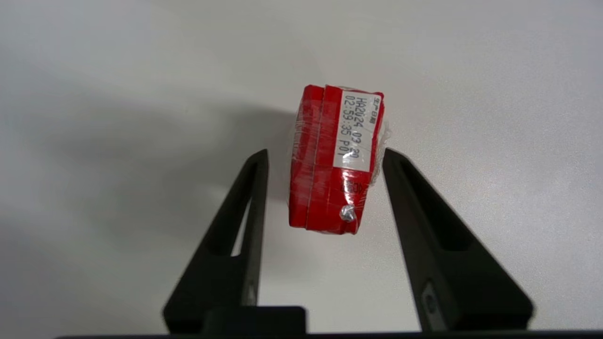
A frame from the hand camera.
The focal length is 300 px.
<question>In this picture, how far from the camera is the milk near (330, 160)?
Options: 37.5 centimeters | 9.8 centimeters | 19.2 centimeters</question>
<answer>9.8 centimeters</answer>
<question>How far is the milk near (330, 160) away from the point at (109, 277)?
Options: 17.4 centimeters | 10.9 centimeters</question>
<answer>17.4 centimeters</answer>
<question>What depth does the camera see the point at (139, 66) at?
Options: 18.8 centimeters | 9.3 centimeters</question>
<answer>18.8 centimeters</answer>
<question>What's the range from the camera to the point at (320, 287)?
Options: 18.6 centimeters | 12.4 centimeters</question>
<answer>18.6 centimeters</answer>
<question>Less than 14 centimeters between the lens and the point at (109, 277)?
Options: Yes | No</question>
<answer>No</answer>
